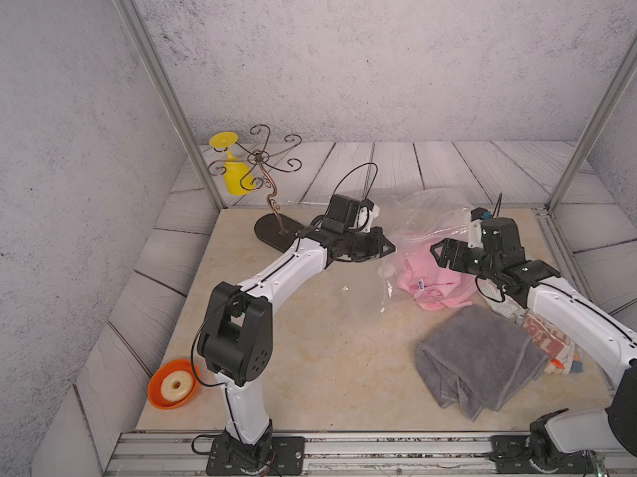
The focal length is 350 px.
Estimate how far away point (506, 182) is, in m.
1.202
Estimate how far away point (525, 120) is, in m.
1.030
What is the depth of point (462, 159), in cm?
113.2
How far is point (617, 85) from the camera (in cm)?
91.3
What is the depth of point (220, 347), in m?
0.501
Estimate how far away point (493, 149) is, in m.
1.104
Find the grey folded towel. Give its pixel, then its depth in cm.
(476, 361), 83.4 cm
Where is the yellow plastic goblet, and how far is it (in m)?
(237, 174), 0.981 m
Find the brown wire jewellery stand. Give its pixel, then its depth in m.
(259, 157), 0.920 m
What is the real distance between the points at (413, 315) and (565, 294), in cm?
47.5
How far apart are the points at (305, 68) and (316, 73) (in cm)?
3.0
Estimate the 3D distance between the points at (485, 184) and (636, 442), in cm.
89.1
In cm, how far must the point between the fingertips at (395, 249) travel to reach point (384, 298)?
12.8
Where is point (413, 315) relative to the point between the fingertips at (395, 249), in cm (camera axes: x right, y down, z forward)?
5.4, 18.8, 8.8
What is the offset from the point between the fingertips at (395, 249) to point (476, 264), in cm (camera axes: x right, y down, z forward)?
15.3, 2.5, -15.8
